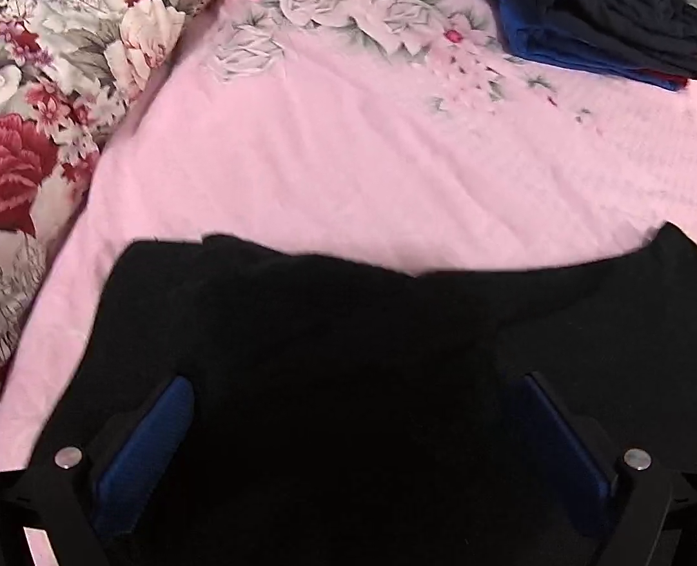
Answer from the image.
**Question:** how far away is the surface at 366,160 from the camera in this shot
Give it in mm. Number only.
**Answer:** 209

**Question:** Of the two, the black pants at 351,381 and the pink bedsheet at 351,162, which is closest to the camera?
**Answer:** black pants

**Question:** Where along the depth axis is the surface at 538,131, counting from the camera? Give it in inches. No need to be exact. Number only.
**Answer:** 9

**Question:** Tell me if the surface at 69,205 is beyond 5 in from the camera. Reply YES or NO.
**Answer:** YES

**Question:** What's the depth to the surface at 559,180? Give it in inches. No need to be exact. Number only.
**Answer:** 8

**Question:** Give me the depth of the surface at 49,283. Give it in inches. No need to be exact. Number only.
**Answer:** 7

